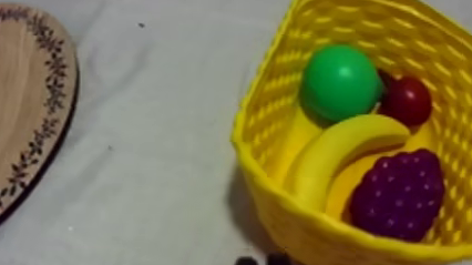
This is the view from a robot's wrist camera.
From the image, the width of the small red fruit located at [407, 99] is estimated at 4 centimeters.
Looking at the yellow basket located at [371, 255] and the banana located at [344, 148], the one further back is the banana.
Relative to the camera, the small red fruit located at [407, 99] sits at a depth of 35 centimeters.
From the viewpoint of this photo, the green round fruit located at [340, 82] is 34 centimeters away.
